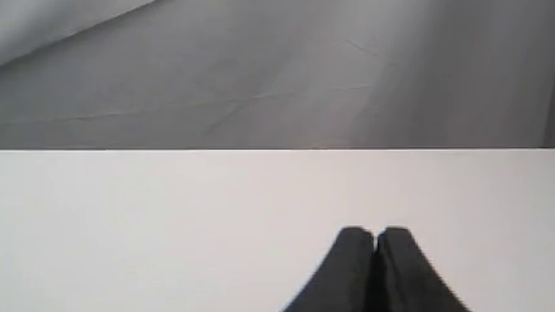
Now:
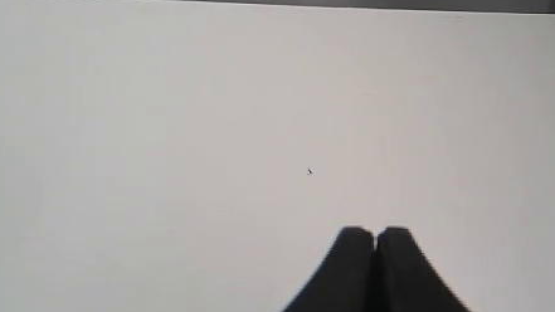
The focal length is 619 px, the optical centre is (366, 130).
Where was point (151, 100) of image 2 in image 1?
[161, 252]
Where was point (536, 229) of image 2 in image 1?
out of view
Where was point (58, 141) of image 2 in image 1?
[69, 300]
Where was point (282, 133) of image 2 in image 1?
[287, 282]
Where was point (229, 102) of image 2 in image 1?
[236, 251]
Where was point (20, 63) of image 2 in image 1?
[37, 220]
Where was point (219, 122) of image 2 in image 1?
[226, 273]
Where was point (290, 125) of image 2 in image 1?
[294, 273]
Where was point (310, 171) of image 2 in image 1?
out of view
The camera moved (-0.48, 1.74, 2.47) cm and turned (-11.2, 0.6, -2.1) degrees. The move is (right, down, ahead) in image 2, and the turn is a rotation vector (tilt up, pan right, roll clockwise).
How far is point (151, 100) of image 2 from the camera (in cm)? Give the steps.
Same point in image 1: (161, 252)
Lens distortion: small
Without the rotation = (161, 252) rotated by (11.2, -0.6, 2.1) degrees = (155, 122)
Shift in y = 122 - 100 = 22 px
Pixels from centre = 122 - 130 = -8 px
Depth = (focal length · move down - pixels from centre · move ahead) / shift = (619 · 1.74 - (-8) · 2.47) / 22 = (1077.06 - (-19.76)) / 22 = 1096.82 / 22 = 49.9 cm
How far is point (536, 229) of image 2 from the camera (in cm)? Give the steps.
Same point in image 1: out of view, so can't triangulate
Estimated depth ≈ 39.7 cm
